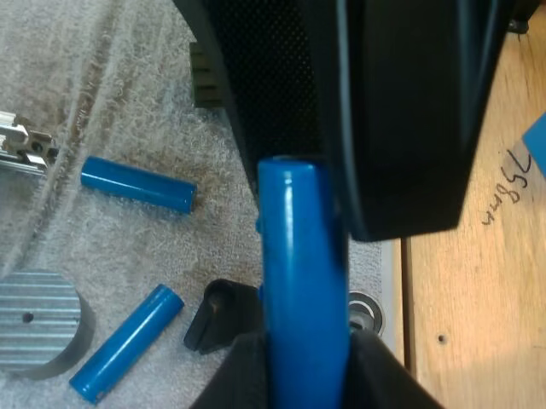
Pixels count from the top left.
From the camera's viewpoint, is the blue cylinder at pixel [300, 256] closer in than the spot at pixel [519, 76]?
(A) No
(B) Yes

B

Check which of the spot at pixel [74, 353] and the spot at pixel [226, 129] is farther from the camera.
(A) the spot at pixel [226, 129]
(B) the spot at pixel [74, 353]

A

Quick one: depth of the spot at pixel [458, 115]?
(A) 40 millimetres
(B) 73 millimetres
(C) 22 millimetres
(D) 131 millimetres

B

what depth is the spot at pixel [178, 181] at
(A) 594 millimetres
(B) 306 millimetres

B

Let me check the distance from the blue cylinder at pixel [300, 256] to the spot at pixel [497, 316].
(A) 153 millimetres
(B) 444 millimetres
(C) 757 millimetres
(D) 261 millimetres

D

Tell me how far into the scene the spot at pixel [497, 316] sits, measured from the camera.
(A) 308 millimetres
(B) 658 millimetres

A

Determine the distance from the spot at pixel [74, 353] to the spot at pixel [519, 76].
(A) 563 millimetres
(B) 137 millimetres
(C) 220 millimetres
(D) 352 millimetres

D

